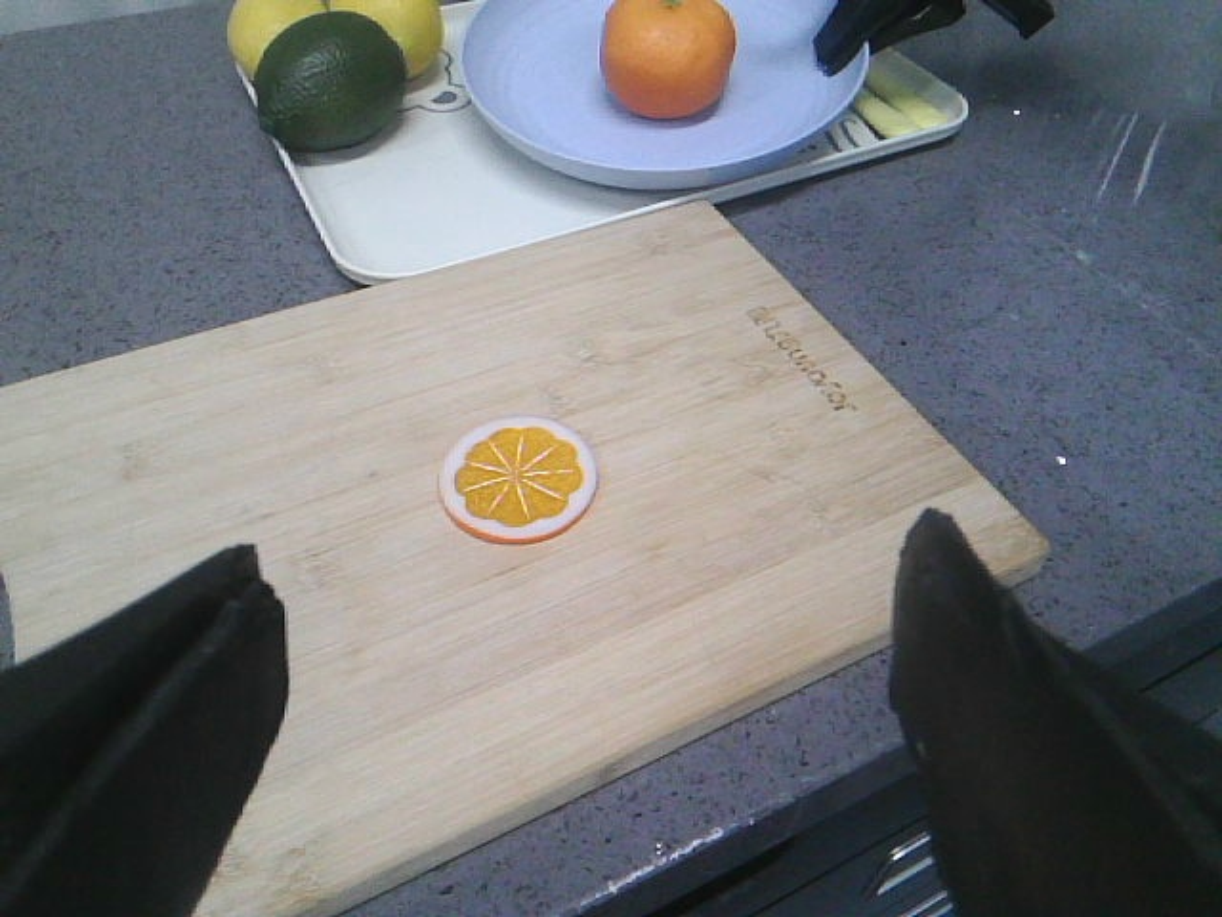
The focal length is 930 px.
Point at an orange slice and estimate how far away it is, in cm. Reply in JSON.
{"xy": [520, 478], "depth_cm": 34.0}
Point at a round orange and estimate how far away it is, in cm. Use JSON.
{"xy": [669, 48], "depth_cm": 48.6}
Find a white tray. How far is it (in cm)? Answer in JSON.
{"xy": [422, 199], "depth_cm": 49.0}
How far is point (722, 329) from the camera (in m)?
0.40
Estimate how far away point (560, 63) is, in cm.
58.5
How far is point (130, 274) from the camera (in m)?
0.44
